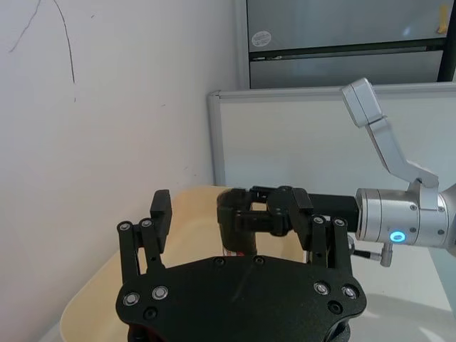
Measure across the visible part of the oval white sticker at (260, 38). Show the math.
Real span ≈ 7.9 cm
Edges: (251, 38), (271, 38)
Apparent span = 271 - 251 = 20 px
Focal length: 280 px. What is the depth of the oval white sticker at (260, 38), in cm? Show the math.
Distance = focal length × real span / apparent span = 280 × 7.9 / 20 = 110.6 cm
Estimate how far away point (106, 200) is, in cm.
48.4
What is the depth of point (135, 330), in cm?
10.2
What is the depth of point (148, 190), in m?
0.601
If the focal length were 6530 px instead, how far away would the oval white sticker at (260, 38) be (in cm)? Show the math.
Distance = focal length × real span / apparent span = 6530 × 7.9 / 20 = 2579.3 cm
